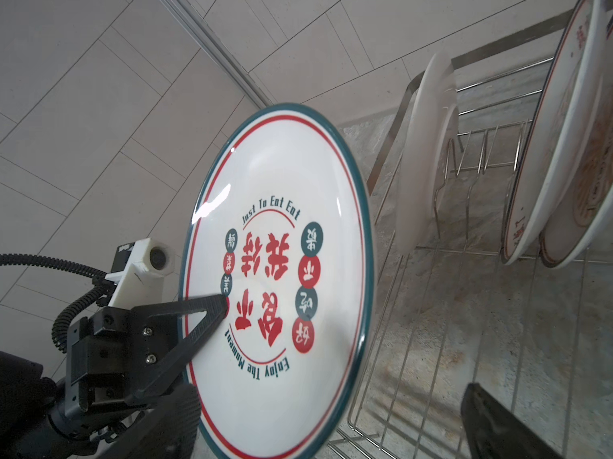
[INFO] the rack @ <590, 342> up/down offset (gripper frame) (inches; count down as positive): 2.8
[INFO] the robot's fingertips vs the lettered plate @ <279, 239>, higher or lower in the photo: lower
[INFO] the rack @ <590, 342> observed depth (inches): 8.3
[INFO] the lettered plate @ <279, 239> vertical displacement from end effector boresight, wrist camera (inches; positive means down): -0.5
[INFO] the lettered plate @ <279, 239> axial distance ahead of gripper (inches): 3.7
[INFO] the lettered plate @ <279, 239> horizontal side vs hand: left
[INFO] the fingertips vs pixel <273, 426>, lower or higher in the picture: higher
